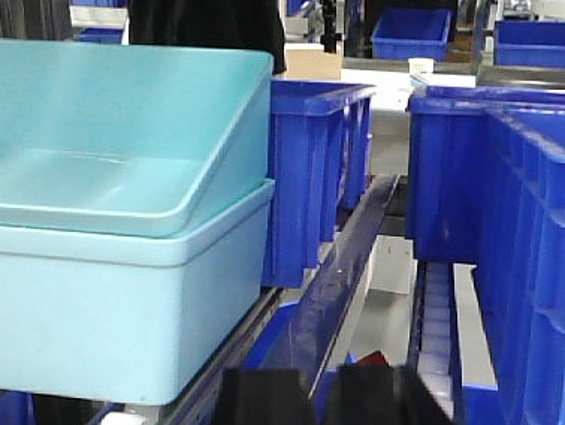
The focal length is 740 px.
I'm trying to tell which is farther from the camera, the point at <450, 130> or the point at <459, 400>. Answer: point at <450, 130>
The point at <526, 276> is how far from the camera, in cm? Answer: 40.7
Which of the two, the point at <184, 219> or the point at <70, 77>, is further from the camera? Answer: point at <70, 77>
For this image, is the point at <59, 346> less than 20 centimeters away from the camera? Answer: Nope
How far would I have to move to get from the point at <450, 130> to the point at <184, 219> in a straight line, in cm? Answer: 41.2
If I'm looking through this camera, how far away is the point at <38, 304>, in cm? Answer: 42.5
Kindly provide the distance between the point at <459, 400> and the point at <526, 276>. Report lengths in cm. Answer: 13.1
